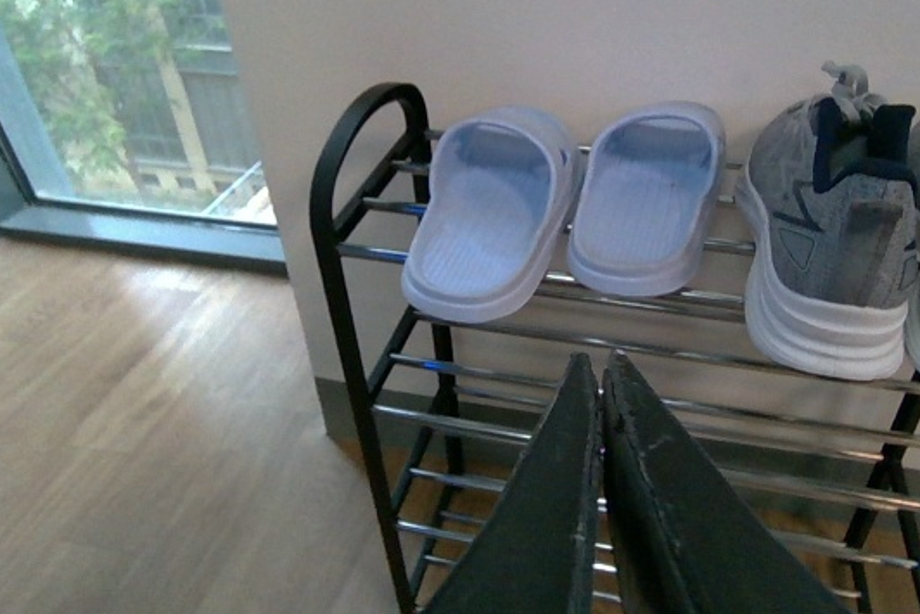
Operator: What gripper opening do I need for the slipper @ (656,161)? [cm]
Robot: 8.5
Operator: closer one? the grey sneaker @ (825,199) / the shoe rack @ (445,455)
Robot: grey sneaker
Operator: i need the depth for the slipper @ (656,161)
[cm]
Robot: 48.9
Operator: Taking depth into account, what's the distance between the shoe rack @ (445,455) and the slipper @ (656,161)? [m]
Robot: 0.534
